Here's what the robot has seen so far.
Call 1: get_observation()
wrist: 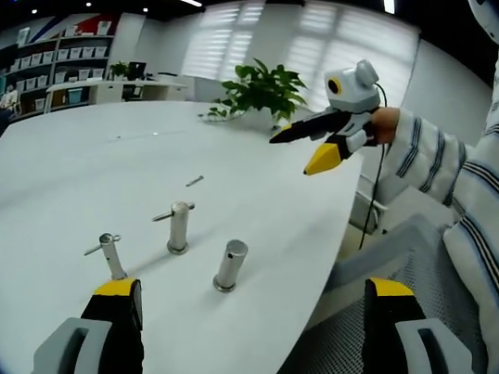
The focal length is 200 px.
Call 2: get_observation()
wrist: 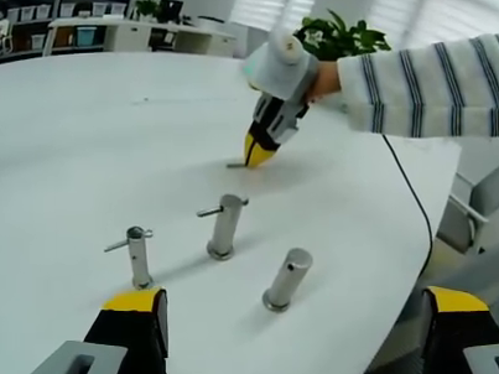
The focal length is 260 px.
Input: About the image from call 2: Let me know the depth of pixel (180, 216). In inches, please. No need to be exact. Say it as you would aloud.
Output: Eleven inches.
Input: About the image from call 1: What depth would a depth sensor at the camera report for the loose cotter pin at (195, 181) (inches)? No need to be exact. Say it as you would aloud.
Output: Fifteen inches.
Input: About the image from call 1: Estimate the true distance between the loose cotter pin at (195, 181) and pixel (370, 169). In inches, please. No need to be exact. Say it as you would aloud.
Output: Ninety-one inches.
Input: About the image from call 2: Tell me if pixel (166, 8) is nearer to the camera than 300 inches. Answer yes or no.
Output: Yes.
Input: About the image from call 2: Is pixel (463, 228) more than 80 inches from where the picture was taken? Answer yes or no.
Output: No.
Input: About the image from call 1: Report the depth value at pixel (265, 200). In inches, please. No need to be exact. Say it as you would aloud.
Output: Fifteen inches.
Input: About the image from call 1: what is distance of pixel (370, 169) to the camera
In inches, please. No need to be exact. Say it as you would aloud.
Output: Eighty-one inches.
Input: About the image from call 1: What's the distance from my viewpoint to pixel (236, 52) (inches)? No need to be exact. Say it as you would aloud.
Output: One hundred nine inches.
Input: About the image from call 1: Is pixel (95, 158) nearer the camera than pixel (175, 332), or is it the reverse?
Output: Pixel (175, 332).
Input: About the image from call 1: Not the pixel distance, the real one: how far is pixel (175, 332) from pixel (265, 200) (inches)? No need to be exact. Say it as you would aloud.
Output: Eleven inches.
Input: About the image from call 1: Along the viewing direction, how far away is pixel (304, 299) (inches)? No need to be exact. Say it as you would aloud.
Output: Eight inches.
